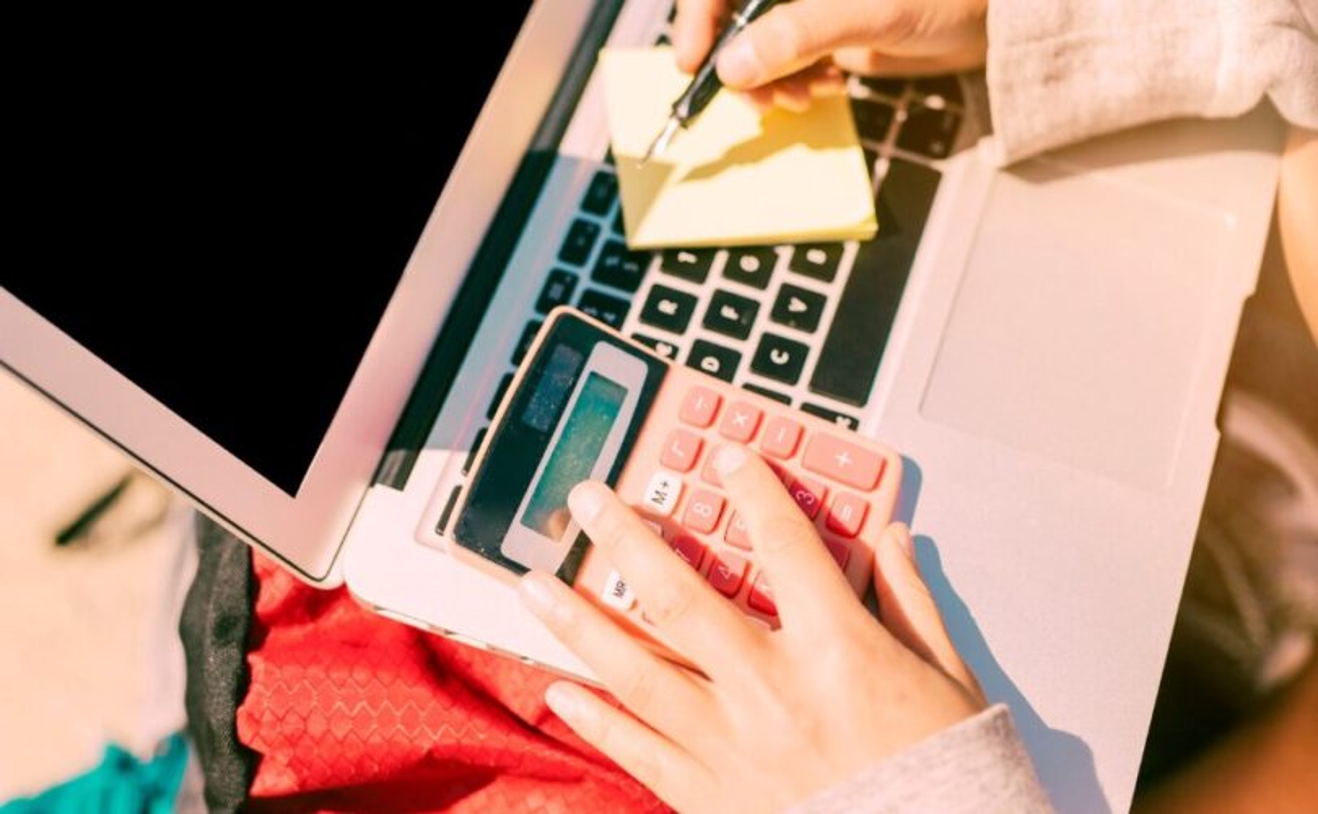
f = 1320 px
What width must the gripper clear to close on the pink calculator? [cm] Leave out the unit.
8.3
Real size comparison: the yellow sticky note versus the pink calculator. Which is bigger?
pink calculator
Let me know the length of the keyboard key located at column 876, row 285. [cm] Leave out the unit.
8.1
